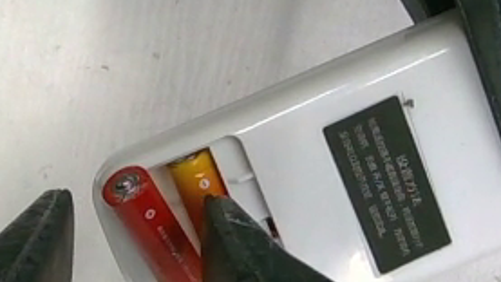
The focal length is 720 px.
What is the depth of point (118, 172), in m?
0.15
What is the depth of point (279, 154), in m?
0.15
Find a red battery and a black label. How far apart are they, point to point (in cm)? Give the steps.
Red battery: at (145, 216), depth ≈ 15.2 cm
Black label: at (371, 143), depth ≈ 15.2 cm
Difference across the image ≈ 5.1 cm
Depth difference = 15.2 - 15.2 = 0.0 cm
Total distance = sqrt(difference across the image^2 + depth difference^2) = sqrt(5.1^2 + 0.0^2) = 5.1 cm
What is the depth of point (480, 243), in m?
0.16
